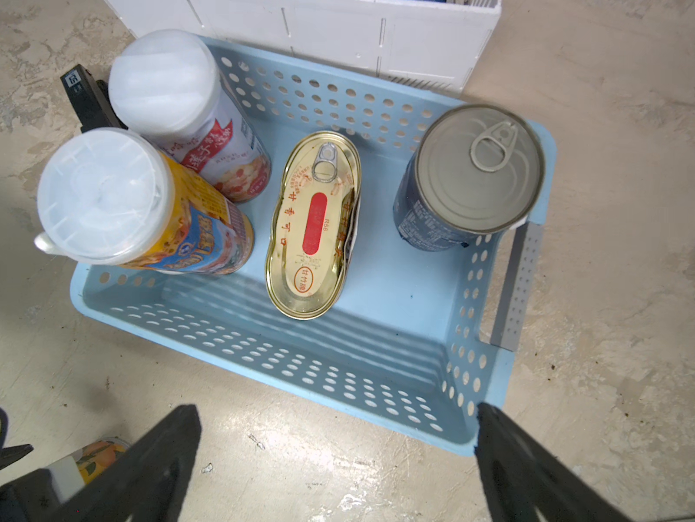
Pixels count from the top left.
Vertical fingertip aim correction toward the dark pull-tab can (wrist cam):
up
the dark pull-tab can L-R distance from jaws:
3 inches right
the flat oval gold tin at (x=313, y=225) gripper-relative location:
1 inch left, 0 inches up and 7 inches forward
